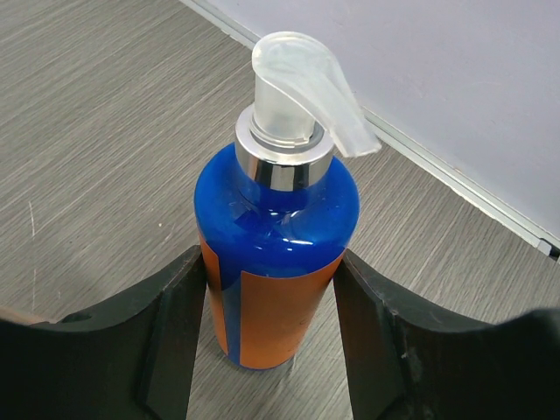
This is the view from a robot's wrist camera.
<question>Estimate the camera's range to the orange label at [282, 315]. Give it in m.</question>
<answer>About 0.132 metres.</answer>
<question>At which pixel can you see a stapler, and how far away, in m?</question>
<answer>I don't see any stapler in this image.</answer>
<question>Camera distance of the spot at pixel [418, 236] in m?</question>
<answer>It's 0.259 metres away.</answer>
